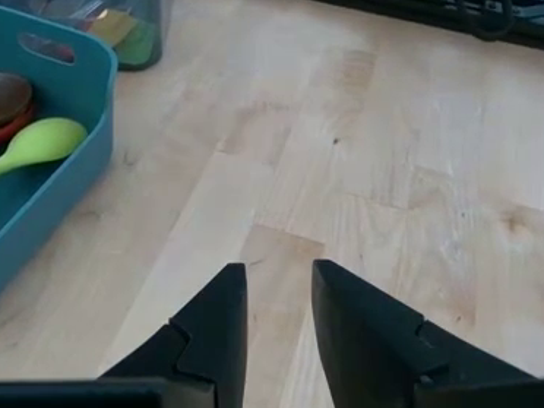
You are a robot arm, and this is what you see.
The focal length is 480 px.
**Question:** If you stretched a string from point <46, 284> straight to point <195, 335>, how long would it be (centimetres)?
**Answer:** The 3D distance between point <46, 284> and point <195, 335> comes to 23.4 cm.

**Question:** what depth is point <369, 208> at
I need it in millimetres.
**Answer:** Along the camera's viewing axis, point <369, 208> is 325 mm out.

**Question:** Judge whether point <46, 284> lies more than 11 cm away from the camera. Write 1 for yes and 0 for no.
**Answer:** 1

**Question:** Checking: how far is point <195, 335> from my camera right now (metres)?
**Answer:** The estimated depth of point <195, 335> from the camera is 0.069 m.

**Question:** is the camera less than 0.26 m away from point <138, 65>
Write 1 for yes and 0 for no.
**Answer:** 0

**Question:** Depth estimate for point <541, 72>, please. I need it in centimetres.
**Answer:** The range from the camera to point <541, 72> is 43.5 cm.

